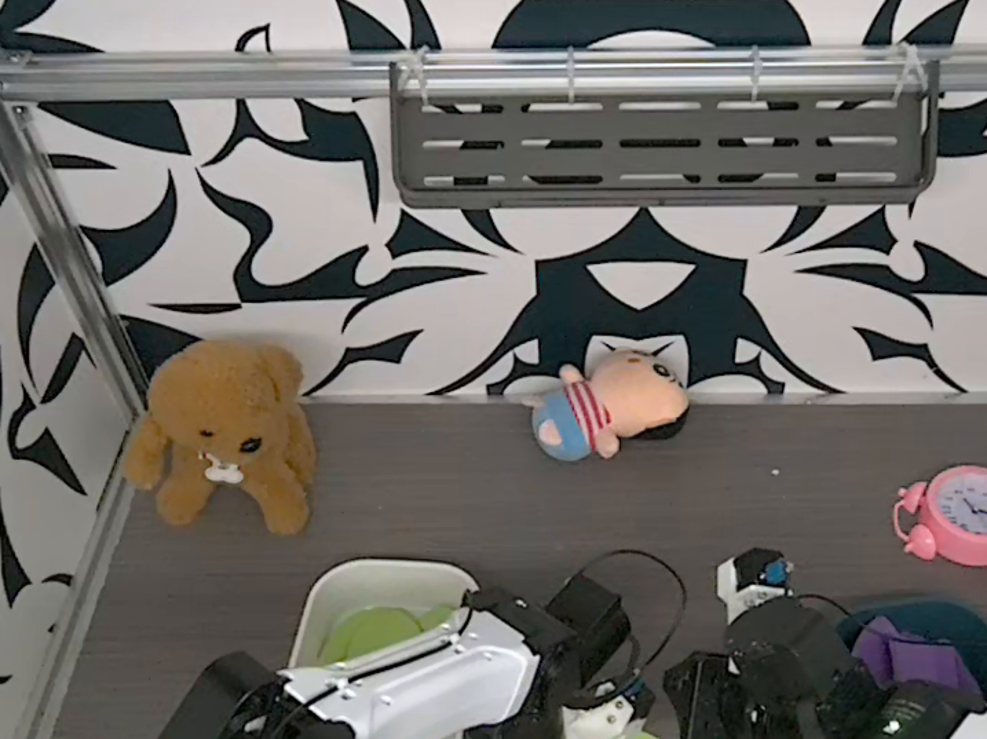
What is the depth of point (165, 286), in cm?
114.2
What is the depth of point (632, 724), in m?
0.857
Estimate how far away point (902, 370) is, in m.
1.256
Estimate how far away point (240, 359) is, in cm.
98.9
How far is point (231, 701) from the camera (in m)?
0.499
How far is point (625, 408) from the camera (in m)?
1.131
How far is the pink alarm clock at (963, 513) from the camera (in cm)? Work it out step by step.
Edges: (963, 460), (963, 566)
Physical span ≈ 11.3 cm
Span in pixels = 566 − 460 = 106 px
Focal length ≈ 1040 px
Depth = focal length × physical span / span in pixels = 1040 × 11.3 / 106 = 110.9 cm
